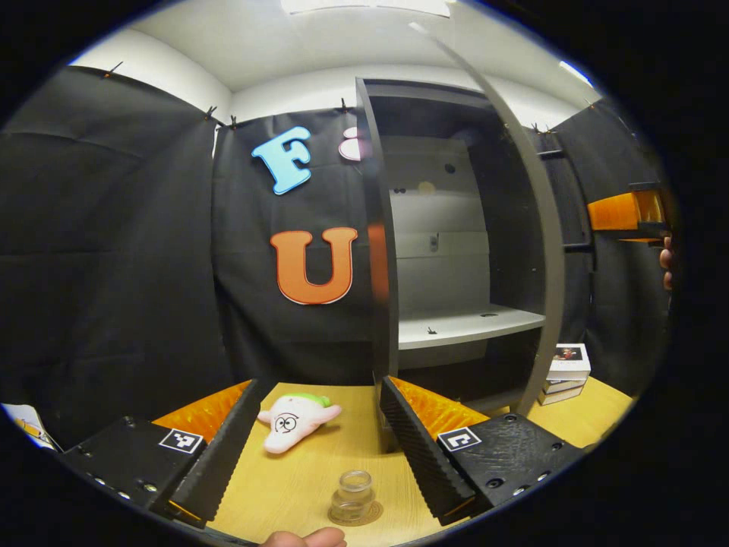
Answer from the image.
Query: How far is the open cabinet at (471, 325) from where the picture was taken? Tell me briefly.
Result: The open cabinet at (471, 325) has a depth from the camera of 438 millimeters.
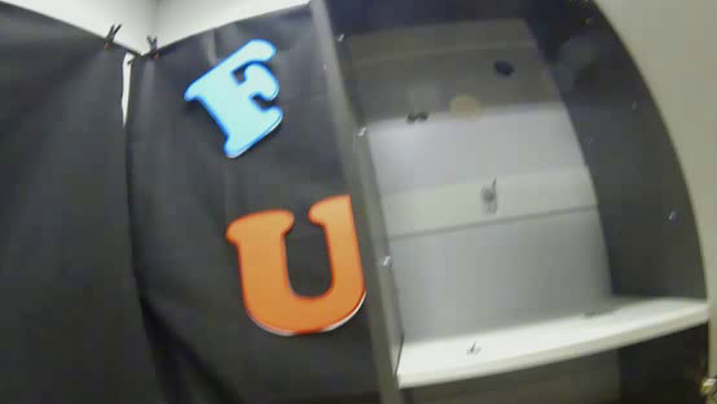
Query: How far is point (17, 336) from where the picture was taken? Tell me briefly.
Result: Point (17, 336) has a depth from the camera of 527 millimeters.
